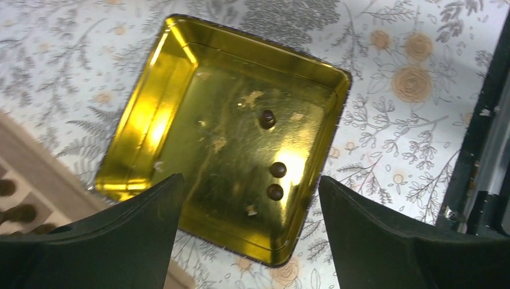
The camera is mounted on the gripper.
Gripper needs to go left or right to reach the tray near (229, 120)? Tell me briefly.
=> Looks like left.
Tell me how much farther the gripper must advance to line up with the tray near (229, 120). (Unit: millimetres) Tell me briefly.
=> 106 mm forward.
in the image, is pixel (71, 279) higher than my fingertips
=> No.
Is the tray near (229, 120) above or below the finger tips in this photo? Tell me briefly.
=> In the photo, the tray near (229, 120) is above the finger tips.
